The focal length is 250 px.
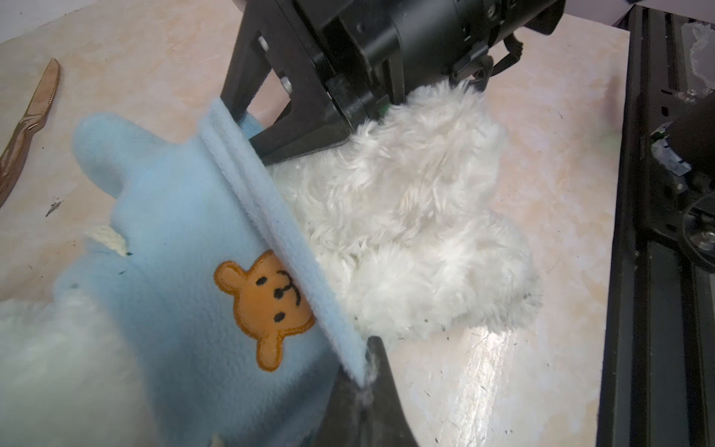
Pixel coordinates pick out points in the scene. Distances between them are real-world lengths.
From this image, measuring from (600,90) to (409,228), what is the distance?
353 millimetres

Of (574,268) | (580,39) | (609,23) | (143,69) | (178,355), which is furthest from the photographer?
(609,23)

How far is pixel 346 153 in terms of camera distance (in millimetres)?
114

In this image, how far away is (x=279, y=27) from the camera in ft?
0.33

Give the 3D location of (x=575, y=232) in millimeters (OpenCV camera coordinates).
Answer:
(179, 16, 209)

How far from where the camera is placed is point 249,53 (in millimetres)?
111

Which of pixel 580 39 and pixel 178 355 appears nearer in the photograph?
pixel 178 355

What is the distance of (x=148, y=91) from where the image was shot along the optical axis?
10.90 inches

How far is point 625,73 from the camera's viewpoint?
31.6cm

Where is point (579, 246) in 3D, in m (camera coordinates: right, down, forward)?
(0.177, 0.026, 0.203)

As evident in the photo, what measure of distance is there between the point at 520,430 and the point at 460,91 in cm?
18.1

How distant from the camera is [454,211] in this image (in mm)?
113

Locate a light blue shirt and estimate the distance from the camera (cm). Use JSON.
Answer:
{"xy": [181, 239], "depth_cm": 12.1}

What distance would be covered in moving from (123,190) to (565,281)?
0.953 feet

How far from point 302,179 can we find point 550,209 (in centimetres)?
21.7

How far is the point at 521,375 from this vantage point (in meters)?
0.16

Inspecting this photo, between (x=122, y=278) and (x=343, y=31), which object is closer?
(x=343, y=31)

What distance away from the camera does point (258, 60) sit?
0.375 ft
